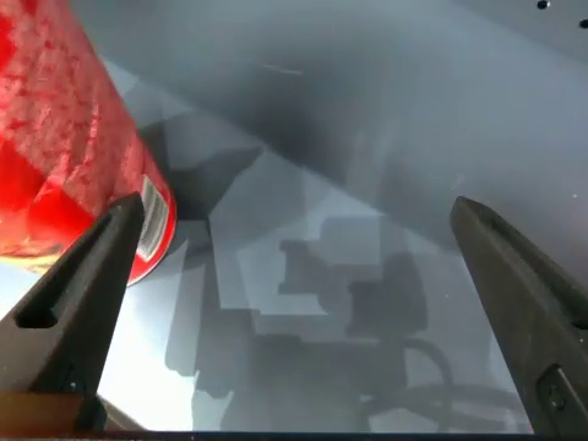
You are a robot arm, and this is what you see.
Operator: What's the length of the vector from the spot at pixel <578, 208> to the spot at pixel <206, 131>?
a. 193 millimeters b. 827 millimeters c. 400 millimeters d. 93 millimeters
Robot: a
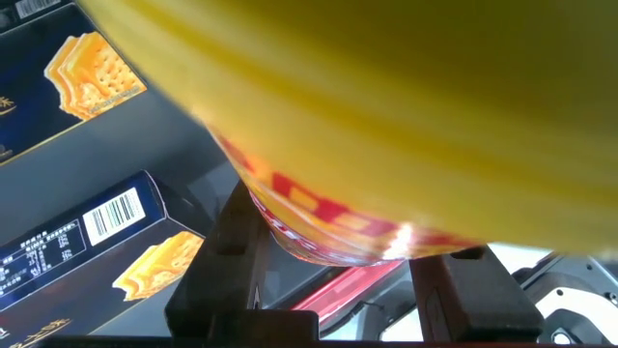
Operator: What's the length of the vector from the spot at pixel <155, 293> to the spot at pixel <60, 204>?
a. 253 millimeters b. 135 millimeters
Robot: b
